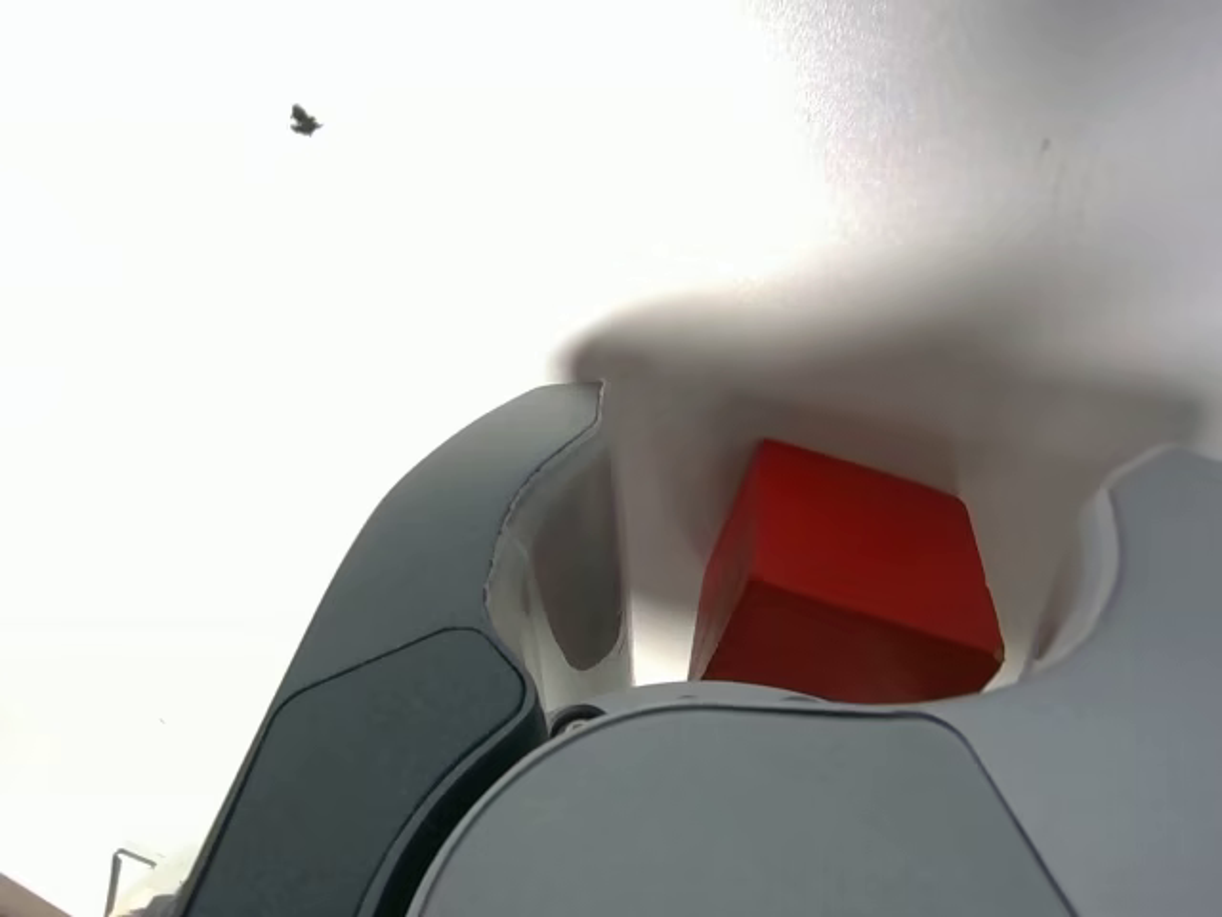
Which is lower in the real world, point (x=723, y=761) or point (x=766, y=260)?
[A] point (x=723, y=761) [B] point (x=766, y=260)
[B] point (x=766, y=260)
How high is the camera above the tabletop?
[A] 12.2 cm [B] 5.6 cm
[A] 12.2 cm
